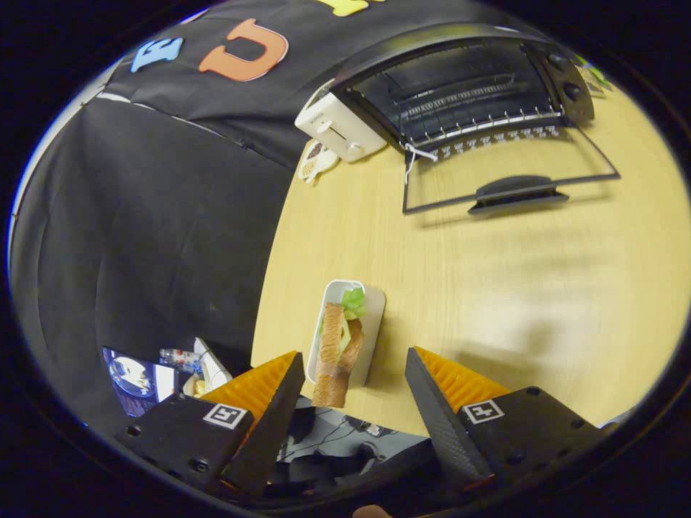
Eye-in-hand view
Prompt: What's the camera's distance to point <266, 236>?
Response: 92.3 cm.

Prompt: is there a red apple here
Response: Nope.

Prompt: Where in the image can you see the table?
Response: <499, 288>

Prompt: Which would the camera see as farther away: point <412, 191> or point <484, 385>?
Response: Point <412, 191>.

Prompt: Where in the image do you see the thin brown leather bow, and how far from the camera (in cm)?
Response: I don't see a thin brown leather bow.

